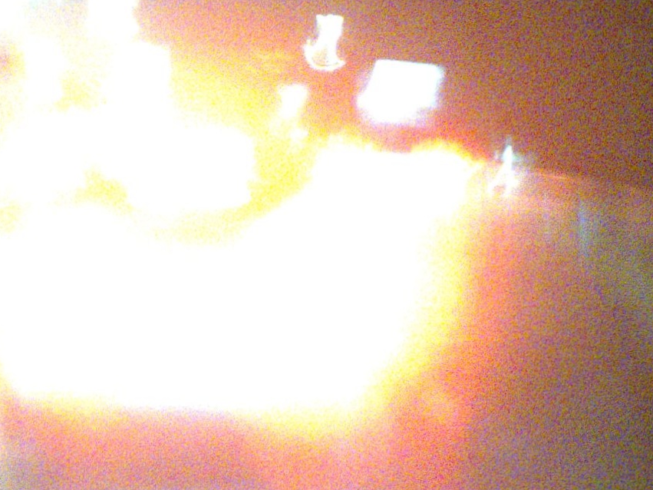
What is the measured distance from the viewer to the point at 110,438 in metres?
11.4

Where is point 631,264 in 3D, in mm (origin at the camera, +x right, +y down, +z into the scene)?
(3532, 224, 30725)

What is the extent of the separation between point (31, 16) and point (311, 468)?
218 feet

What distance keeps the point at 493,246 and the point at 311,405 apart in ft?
73.1

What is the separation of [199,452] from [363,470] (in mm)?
790

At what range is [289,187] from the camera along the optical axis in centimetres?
1187

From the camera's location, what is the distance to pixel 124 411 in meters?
11.4

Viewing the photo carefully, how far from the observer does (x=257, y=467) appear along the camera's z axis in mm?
11559

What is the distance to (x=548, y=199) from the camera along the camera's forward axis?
44059 mm

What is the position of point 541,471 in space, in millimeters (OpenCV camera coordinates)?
(1009, 1054, 12462)

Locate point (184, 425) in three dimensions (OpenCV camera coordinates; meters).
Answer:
(-0.62, 0.77, 11.38)

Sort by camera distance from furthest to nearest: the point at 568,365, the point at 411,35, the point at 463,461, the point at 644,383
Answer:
the point at 411,35 → the point at 568,365 → the point at 644,383 → the point at 463,461

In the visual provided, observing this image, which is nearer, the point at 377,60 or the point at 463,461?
the point at 463,461

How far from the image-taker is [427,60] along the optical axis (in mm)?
74073

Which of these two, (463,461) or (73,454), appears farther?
(463,461)

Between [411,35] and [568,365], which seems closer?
[568,365]

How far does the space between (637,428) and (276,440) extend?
3180 mm

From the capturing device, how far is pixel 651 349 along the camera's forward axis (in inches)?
774

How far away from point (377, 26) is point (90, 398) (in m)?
63.1

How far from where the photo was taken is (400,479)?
1174 cm

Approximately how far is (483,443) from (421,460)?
1.74 m

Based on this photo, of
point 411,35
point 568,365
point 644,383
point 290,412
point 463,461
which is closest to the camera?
point 290,412

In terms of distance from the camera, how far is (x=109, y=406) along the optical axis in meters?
11.4
